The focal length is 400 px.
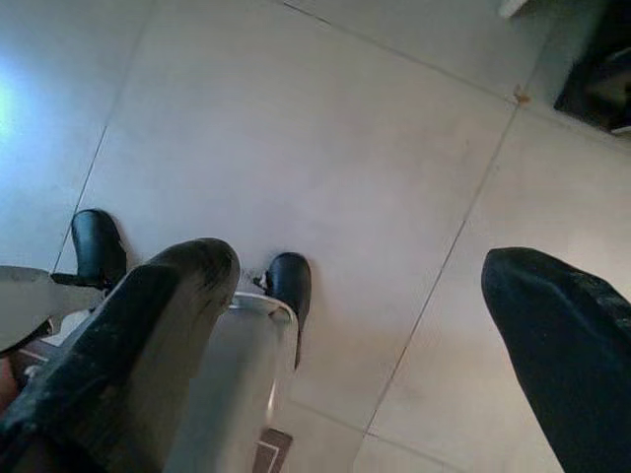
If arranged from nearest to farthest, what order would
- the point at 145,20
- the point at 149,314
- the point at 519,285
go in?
the point at 149,314, the point at 519,285, the point at 145,20

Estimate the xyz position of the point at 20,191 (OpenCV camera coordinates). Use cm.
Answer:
(-47.8, -6.5, 64.7)

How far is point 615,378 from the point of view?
6.1 cm

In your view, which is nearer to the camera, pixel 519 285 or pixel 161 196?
pixel 519 285

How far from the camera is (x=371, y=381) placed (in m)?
0.658

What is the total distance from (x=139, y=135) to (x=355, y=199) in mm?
356

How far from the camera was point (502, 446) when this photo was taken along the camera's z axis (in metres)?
0.666

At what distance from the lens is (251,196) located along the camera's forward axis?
0.631m

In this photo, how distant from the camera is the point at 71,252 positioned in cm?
65.5

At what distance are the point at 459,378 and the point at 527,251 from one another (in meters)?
0.645

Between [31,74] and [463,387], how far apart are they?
855mm

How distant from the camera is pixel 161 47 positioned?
2.016 ft

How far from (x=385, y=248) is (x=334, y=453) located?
0.356 m

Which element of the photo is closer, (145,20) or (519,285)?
(519,285)

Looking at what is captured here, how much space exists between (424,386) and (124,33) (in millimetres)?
739

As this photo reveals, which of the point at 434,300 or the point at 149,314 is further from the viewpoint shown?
the point at 434,300

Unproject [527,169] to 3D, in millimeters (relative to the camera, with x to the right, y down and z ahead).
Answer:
(337, -98, 628)

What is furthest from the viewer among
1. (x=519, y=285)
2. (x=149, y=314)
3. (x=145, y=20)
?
(x=145, y=20)

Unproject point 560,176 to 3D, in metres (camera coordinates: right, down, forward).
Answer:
(0.388, -0.087, 0.626)

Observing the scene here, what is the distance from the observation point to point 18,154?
64.1 cm

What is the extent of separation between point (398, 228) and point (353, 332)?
185mm

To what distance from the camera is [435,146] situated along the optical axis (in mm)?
630

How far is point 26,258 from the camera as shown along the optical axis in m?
0.657
